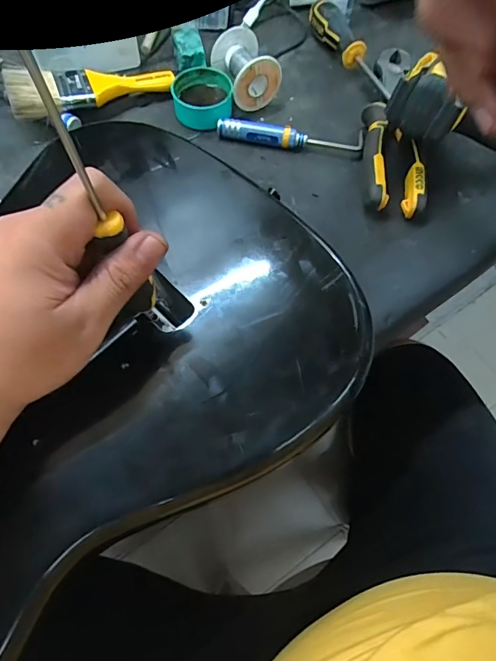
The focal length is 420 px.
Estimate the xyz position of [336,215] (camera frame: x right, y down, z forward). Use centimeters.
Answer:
(8.3, -10.7, 39.3)

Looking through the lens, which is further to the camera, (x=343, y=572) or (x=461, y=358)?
(x=461, y=358)

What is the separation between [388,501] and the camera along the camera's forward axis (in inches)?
20.23

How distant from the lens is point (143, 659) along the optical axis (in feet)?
1.475

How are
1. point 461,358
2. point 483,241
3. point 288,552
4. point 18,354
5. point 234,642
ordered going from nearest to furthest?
1. point 18,354
2. point 483,241
3. point 234,642
4. point 288,552
5. point 461,358

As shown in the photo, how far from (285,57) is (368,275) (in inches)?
11.90

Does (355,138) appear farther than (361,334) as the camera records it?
Yes

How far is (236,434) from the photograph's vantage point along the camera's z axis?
24.3 cm

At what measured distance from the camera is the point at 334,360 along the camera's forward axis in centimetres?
26.5

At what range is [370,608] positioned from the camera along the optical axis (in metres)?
0.332

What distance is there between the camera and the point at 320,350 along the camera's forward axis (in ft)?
0.881

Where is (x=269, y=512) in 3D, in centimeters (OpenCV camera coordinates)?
(5.0, 42.2, 97.5)

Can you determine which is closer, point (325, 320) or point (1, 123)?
point (325, 320)

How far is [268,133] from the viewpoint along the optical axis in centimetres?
41.5

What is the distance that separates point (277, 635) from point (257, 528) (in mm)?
499

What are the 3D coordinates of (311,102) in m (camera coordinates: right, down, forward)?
(0.069, -0.247, 0.458)

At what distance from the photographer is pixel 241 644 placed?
0.471 meters

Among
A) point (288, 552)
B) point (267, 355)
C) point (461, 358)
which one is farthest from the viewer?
point (461, 358)

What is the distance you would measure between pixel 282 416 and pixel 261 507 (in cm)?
81.6

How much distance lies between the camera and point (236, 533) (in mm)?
954

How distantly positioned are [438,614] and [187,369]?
0.801 ft

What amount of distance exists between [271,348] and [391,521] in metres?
0.357

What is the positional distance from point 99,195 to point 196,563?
90.8 cm
